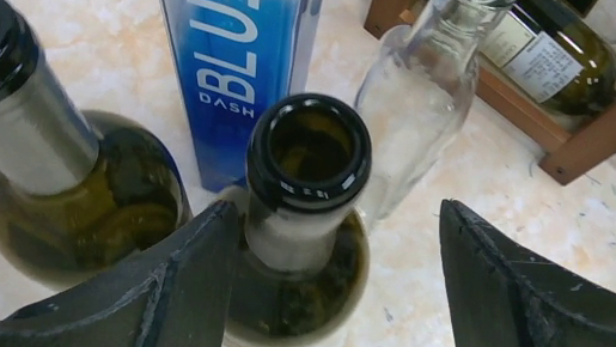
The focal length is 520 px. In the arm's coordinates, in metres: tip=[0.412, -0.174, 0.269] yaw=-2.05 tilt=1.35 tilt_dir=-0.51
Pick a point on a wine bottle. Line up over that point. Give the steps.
Wine bottle: at (302, 257)
Where the gripper would land: (337, 214)
Error right in the picture ≈ -0.010 m
Error up in the picture ≈ -0.009 m
Picture right, in the arm's axes = (cos(yaw), sin(yaw)) = (cos(-2.05), sin(-2.05)) = (-0.461, -0.887)
Picture up, in the arm's axes = (-sin(yaw), cos(yaw)) = (0.887, -0.461)
Move = error right × picture right + error up × picture up = -0.010 × (-0.461, -0.887) + (-0.009) × (0.887, -0.461) = (-0.003, 0.013) m
New position = tip + move = (0.412, -0.174) + (-0.003, 0.013) = (0.409, -0.161) m
Distance to move = √((-0.003)² + 0.013²) = 0.013 m
Lined up before the move (within 0.02 m)? 0.013 < 0.02, so yes
